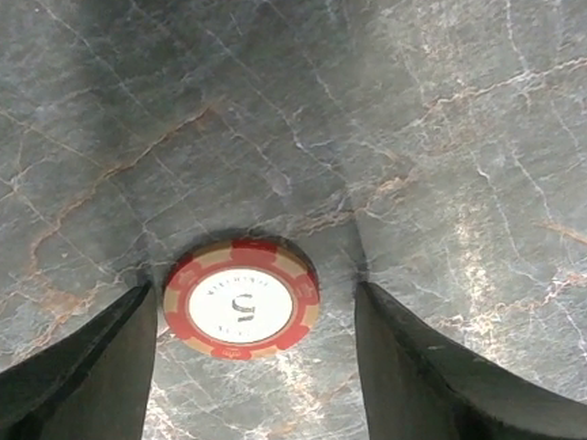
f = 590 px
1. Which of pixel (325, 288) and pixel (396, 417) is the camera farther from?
Pixel (325, 288).
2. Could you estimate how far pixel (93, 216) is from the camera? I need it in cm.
Around 13.3 cm.
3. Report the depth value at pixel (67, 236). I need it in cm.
Around 13.5 cm.
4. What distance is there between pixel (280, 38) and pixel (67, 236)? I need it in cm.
Around 6.8 cm.
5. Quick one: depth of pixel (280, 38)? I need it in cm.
Around 11.2 cm.
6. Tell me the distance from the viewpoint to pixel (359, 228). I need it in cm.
Around 14.0 cm.
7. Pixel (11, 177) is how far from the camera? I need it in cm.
Around 12.5 cm.
